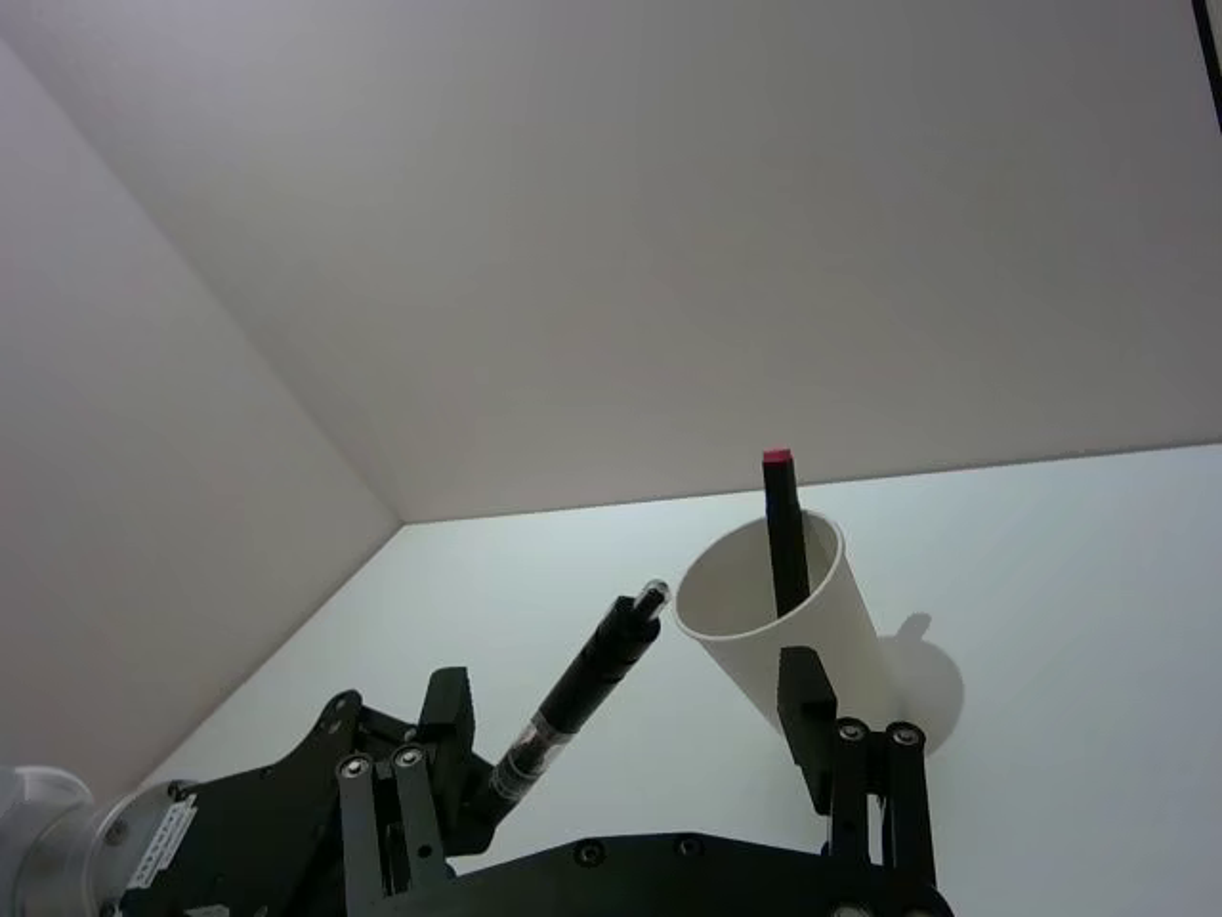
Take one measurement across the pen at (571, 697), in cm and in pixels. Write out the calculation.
Physical span ≈ 1.1 cm
Edges: (555, 685), (592, 712)
Span in the image = √((592 − 555)² + (712 − 685)²) = 46 px
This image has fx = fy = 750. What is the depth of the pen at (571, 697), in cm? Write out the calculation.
Distance from the camera = focal length × physical span / span in the image = 750 × 1.1 / 46 = 17.9 cm
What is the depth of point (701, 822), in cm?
41.9
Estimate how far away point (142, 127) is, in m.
0.78
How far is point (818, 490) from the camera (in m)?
0.60
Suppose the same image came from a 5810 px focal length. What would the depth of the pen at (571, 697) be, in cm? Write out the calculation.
Distance from the camera = focal length × physical span / span in the image = 5810 × 1.1 / 46 = 138.9 cm
